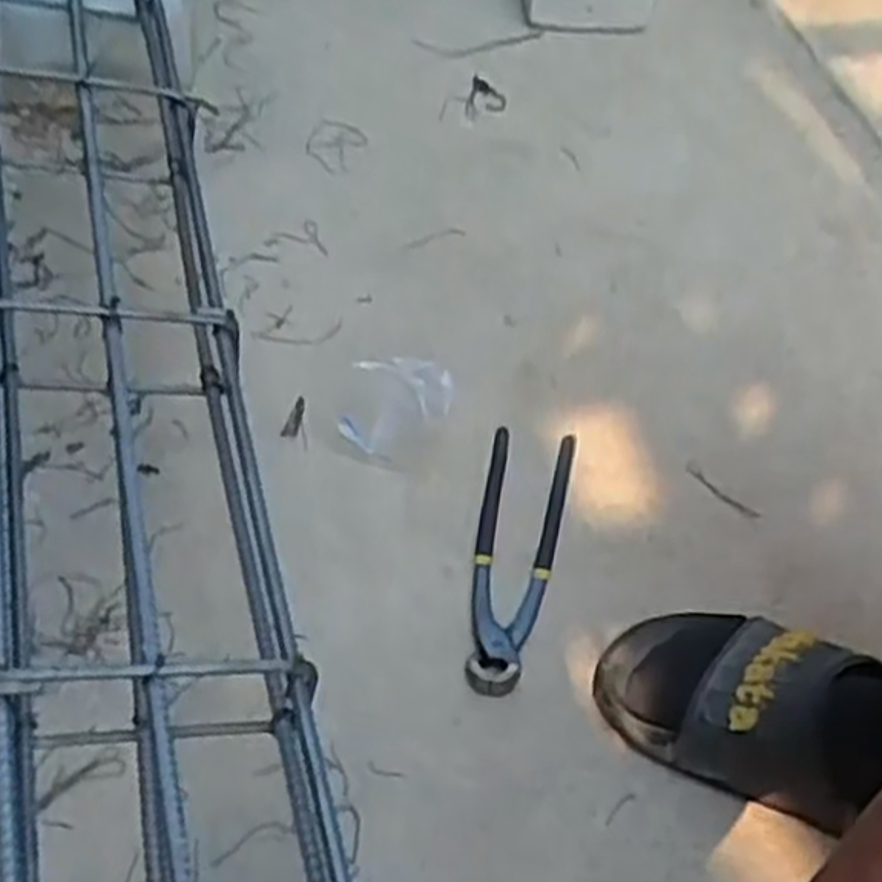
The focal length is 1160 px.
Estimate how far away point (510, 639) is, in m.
0.738
